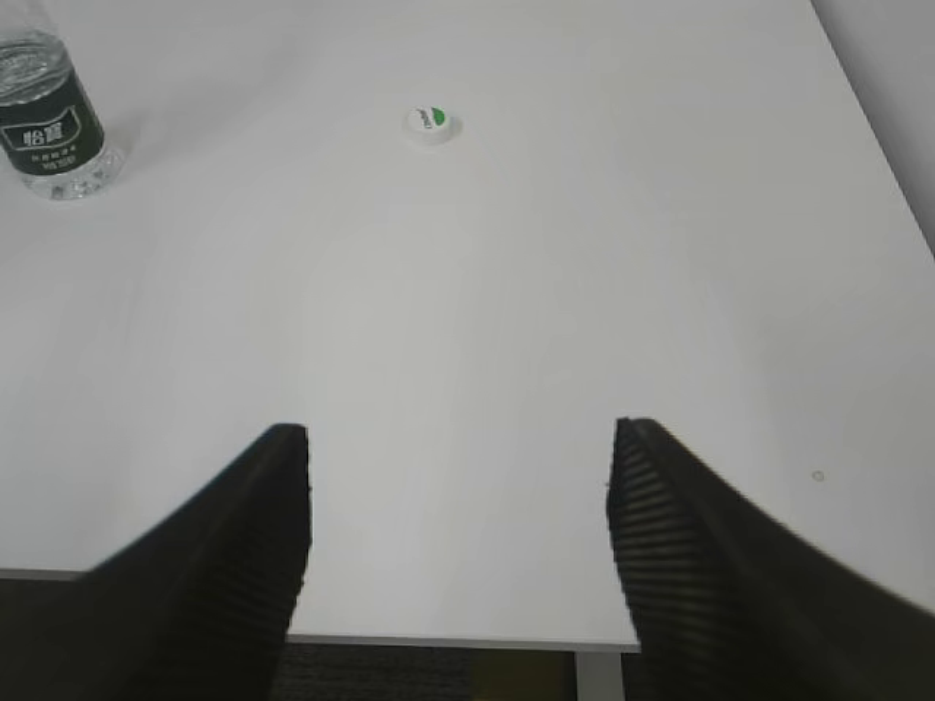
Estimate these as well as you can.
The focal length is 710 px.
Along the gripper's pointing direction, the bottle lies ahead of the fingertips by 326mm.
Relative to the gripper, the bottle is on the left.
